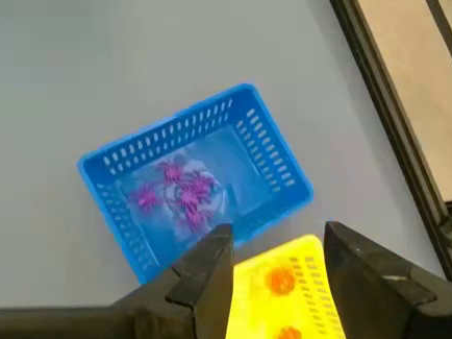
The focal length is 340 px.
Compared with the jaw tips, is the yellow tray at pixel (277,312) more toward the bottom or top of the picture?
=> Bottom
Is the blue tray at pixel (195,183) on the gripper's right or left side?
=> Left
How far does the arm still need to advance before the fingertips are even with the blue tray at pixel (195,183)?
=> 19.6 centimetres
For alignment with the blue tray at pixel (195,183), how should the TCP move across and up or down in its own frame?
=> Left: 5.5 centimetres; down: 5.1 centimetres
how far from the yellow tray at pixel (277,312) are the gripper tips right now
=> 22.1 centimetres
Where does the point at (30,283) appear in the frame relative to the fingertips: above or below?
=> Below
